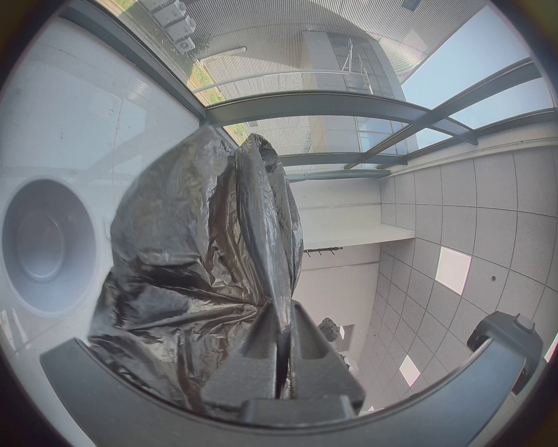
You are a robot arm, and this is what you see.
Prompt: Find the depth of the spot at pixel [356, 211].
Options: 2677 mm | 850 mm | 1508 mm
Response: 2677 mm

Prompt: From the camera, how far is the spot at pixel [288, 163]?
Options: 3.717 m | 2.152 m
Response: 2.152 m

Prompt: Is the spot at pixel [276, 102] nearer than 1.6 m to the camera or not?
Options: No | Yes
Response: Yes

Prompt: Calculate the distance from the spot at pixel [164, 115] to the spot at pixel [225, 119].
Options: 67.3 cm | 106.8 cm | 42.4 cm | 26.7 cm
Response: 42.4 cm

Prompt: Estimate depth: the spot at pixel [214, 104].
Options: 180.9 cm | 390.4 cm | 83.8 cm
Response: 83.8 cm

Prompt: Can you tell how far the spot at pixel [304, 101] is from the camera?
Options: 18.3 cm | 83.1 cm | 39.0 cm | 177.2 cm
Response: 83.1 cm

